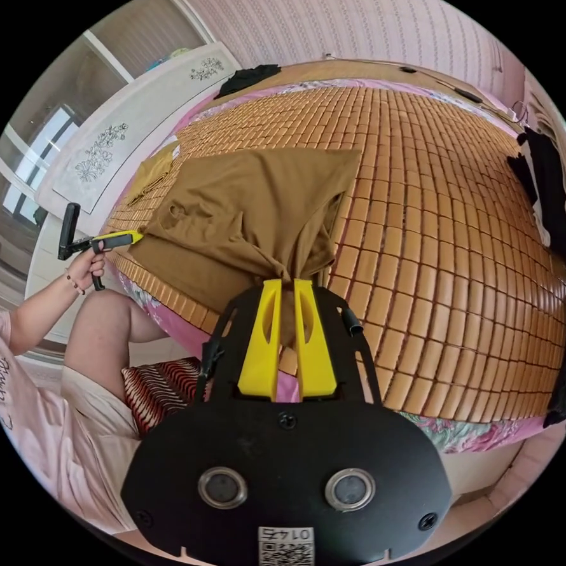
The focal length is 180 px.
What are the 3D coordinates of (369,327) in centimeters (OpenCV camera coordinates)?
(9.6, 5.0, 17.9)

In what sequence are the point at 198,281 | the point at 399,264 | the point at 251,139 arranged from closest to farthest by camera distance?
1. the point at 399,264
2. the point at 198,281
3. the point at 251,139

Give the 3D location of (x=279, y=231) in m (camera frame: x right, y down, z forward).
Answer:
(-0.005, -0.072, 0.245)

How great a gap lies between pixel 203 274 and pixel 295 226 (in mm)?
161

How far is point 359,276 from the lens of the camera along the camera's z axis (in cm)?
20.0

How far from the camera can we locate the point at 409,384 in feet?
0.48

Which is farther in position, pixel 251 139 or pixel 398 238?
pixel 251 139

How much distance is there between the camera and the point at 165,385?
0.30 m

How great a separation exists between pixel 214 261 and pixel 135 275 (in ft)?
0.93

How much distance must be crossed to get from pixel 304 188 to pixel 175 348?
1114 mm

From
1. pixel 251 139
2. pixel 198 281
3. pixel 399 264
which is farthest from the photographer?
pixel 251 139

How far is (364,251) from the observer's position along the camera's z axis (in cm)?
20.6

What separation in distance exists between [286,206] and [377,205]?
135mm

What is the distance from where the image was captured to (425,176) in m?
0.20

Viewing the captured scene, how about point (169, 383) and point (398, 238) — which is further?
point (169, 383)

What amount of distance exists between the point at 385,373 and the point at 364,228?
0.18 meters

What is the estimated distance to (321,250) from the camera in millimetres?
208

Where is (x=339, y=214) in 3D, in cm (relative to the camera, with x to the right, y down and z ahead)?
(7.6, -9.3, 22.4)

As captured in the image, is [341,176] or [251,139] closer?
[341,176]

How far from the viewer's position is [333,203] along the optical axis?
0.23 m

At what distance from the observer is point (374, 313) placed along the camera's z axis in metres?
0.18

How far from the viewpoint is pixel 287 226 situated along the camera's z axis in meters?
0.24

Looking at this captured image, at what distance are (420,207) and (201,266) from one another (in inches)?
13.72
